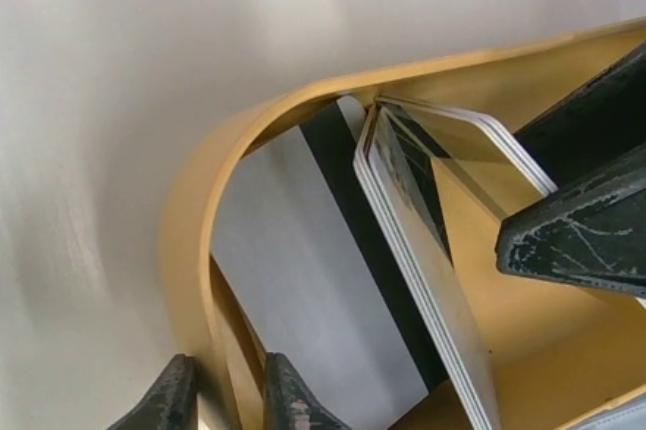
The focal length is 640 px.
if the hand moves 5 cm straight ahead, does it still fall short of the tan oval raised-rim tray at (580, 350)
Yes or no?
No.
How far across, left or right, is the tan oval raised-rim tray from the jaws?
Looks like 11.1 cm to the right.
